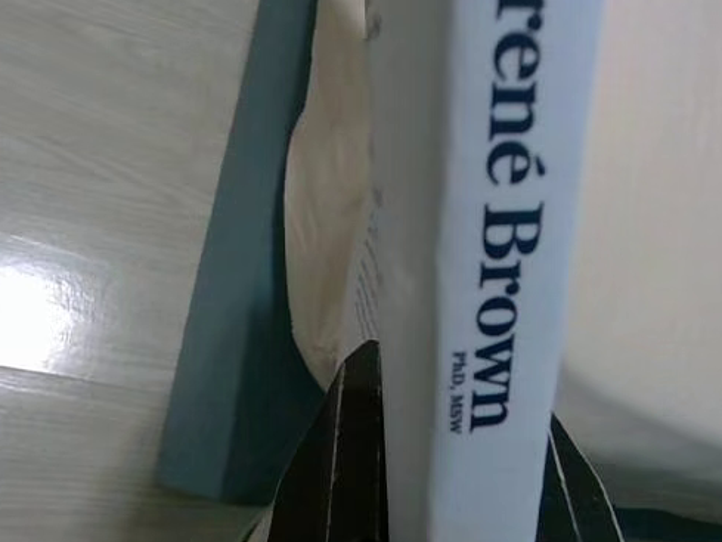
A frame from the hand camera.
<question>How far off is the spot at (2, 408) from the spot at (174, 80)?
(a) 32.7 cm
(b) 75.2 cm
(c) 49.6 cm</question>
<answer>a</answer>
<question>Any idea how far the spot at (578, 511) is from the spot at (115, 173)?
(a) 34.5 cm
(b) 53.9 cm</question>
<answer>b</answer>
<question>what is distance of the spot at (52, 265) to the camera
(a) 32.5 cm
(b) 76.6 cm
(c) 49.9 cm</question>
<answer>c</answer>
